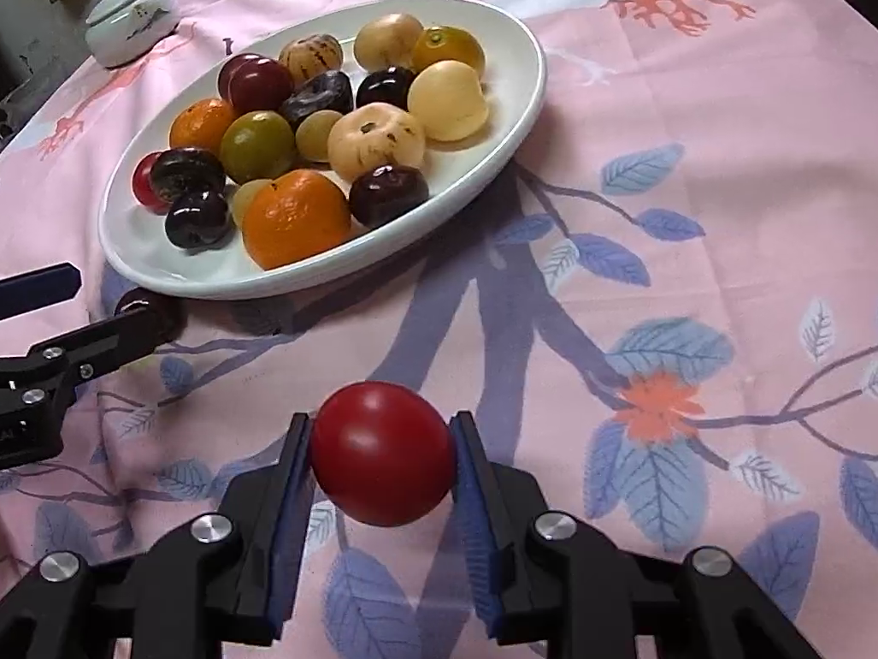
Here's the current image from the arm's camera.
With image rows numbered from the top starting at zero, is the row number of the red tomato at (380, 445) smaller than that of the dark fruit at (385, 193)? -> no
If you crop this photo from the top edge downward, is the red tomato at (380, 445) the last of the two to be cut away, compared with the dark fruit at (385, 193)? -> yes
